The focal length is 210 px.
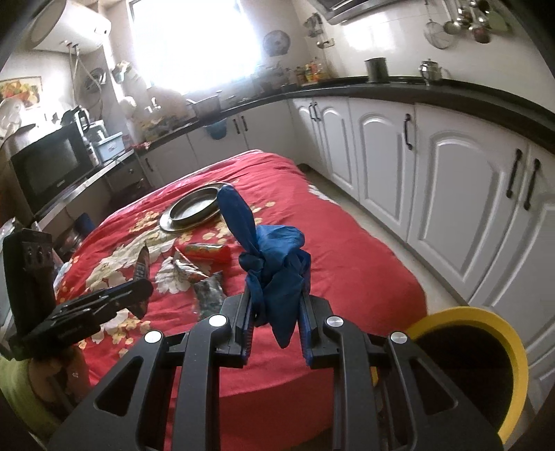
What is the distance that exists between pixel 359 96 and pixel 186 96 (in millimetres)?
1671

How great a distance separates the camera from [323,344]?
70 millimetres

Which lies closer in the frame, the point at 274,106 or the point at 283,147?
the point at 274,106

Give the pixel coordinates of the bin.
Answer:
(513, 354)

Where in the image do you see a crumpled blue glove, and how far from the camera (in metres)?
(274, 264), 0.103 metres

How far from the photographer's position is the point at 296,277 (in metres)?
0.102

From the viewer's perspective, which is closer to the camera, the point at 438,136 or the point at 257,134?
the point at 438,136

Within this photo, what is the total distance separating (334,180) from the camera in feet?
4.399

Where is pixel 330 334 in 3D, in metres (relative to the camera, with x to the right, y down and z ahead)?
(0.021, 0.041, 0.073)

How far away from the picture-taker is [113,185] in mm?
1359

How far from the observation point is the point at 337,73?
148.4 cm

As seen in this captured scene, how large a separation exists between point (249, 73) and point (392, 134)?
66.50 inches

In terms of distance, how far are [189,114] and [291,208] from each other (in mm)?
1896

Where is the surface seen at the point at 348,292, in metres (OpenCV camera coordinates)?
(0.081, 0.072, 0.222)

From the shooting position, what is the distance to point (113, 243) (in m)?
0.465

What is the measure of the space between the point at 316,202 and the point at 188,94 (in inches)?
77.59

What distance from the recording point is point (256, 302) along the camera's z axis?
9.9 centimetres

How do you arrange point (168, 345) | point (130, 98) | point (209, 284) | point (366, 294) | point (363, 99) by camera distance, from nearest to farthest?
point (168, 345) < point (366, 294) < point (209, 284) < point (363, 99) < point (130, 98)

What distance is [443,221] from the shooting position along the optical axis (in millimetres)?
552
